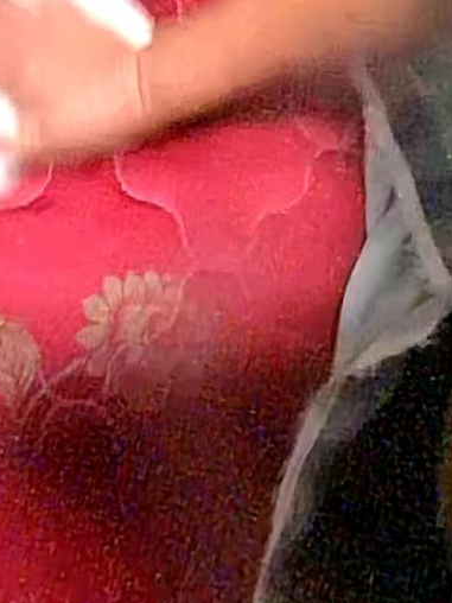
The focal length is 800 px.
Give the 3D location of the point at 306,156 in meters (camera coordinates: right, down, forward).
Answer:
(0.050, -0.091, 0.493)

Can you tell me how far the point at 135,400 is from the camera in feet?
1.55

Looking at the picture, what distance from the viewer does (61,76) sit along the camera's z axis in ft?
1.55

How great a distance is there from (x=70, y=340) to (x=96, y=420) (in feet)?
0.15

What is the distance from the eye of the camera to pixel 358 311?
1.508 feet

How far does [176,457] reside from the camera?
0.47 metres

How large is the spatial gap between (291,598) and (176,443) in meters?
0.11

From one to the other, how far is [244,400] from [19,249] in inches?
6.10

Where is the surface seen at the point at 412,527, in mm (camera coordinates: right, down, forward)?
(82, 97, 380)

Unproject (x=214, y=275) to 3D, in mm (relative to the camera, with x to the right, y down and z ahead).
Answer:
(-7, -16, 478)

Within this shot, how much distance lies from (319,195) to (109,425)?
0.18 meters

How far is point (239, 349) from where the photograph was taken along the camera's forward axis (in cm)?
47.3

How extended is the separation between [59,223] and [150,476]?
15.1 cm

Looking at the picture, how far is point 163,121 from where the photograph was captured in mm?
473

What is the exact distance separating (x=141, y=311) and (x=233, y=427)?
0.08 metres

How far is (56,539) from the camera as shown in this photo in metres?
0.46

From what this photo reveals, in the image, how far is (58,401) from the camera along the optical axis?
464 millimetres

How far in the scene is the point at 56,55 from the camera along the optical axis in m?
0.47
